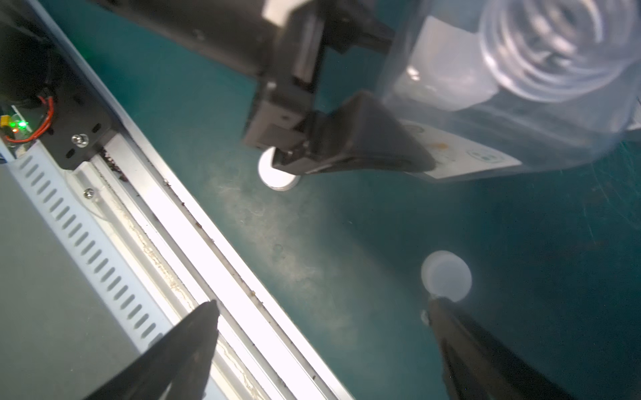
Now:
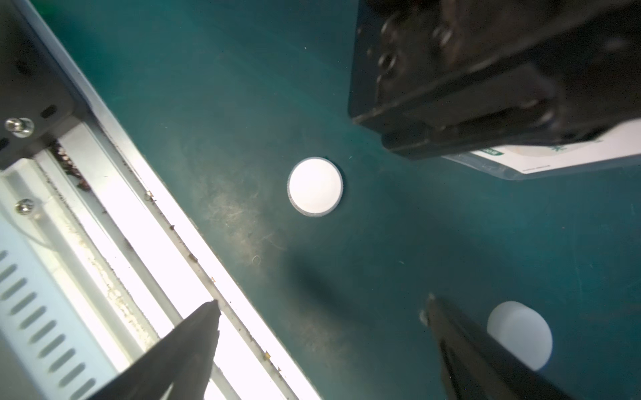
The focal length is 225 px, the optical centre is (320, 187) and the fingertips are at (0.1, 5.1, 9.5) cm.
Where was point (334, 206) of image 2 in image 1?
[295, 182]
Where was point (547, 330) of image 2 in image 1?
[467, 269]
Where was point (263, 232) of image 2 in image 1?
[244, 203]
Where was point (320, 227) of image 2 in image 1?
[288, 197]
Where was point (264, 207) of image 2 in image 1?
[244, 186]
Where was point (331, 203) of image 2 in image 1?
[291, 180]
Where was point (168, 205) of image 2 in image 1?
[178, 188]
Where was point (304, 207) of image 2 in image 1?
[271, 184]
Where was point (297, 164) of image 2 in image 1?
[263, 152]
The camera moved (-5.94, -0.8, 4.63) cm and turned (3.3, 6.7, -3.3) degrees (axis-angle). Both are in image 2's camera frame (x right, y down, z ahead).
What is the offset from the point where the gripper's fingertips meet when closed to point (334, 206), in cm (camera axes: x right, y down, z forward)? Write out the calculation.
Same point in image 1: (295, 182)
Lens distortion: small
With the camera's turn undone = (295, 182) rotated by (-3.3, -6.7, 3.3) degrees = (268, 193)
Disparity in x = 268 − 334 = -66 px
Pixels from centre = 268 − 320 = -52 px
Depth = (focal length × move right − pixels from centre × move ahead) / disparity = (225 × (-5.94) − (-52) × 4.63) / (-66) = (-1336.5 − (-240.76)) / (-66) = -1095.74 / (-66) = 16.6 cm
Right of the camera = (x − centre x) × depth / focal length = (334 − 320) × 16.6 / 225 = 1.0 cm
Down from the camera = (y − centre y) × depth / focal length = (206 − 187) × 16.6 / 225 = 1.4 cm
Offset = (right, down, depth) − fingertips = (1.0, 1.4, 16.6) − (0.1, 5.1, 9.5) = (0.9, -3.7, 7.1) cm
Between the fingers? no
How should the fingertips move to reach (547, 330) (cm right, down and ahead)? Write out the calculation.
Same point in image 1: (467, 269)
Lens distortion: small
With the camera's turn undone = (467, 269) rotated by (-3.3, -6.7, 3.3) degrees = (430, 285)
Disparity in x = 430 − 547 = -117 px
Pixels from centre = 430 − 320 = 110 px
Depth = (focal length × move right − pixels from centre × move ahead) / disparity = (225 × (-5.94) − 110 × 4.63) / (-117) = (-1336.5 − 509.3) / (-117) = -1845.8 / (-117) = 15.8 cm
Right of the camera ≈ 15.9 cm
Down from the camera ≈ 9.4 cm
Offset = (right, down, depth) − fingertips = (15.9, 9.4, 15.8) − (0.1, 5.1, 9.5) = (15.8, 4.3, 6.3) cm
Between the fingers? no
